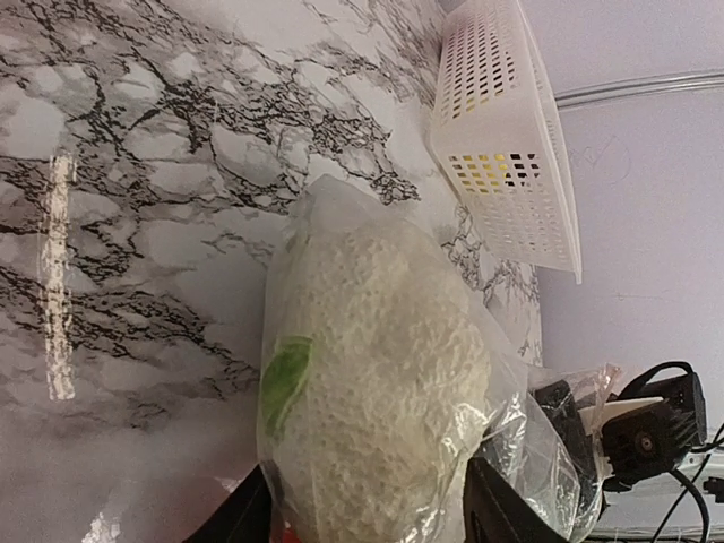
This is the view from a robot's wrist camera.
Question: What's the as-the-crow-flies distance from pixel (316, 444) to pixel (247, 391) in metres?
Answer: 0.074 m

Question: What's the as-the-crow-flies distance from pixel (184, 304) to pixel (339, 373) in metres?
Answer: 0.070 m

Question: What's the as-the-crow-flies distance from pixel (327, 140) to pixel (332, 320) in metres?
Answer: 0.137 m

Question: Hey, which is nearer the camera, pixel (316, 444) or pixel (286, 203)?
Answer: pixel (316, 444)

Question: Of the two, pixel (332, 320) and pixel (327, 140), which one is farther back?
Answer: pixel (327, 140)

Question: Depth ordering question: pixel (339, 373) in front of pixel (247, 391) relative to the camera? Yes or no?
Answer: yes

Question: What depth does the camera see pixel (184, 304) at in metres?
Answer: 0.124 m

